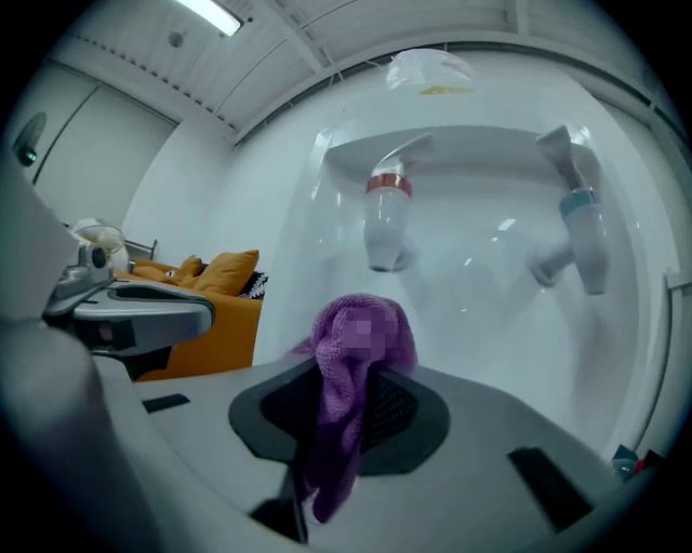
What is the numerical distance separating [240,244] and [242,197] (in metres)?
0.552

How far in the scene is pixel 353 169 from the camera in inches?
5.81

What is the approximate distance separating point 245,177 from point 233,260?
1284 mm

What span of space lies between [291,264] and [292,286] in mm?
18

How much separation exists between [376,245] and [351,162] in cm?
11.3

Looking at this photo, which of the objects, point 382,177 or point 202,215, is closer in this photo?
point 382,177

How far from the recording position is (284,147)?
3.589 feet

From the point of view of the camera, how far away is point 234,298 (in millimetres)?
470

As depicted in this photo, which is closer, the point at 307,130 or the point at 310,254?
the point at 310,254

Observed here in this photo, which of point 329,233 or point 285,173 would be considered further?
point 285,173

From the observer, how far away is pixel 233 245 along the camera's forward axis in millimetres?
1024

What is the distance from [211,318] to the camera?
107 millimetres

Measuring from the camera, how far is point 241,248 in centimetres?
94.2

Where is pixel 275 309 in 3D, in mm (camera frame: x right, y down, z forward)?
(-57, 29, 120)

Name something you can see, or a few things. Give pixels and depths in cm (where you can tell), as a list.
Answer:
- blue tap (585, 238)
- red tap (387, 221): 7.9 cm

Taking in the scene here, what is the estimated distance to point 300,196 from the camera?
142 millimetres

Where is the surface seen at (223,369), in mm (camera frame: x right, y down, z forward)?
(-423, 331, 423)

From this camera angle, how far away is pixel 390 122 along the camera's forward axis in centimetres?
11.0
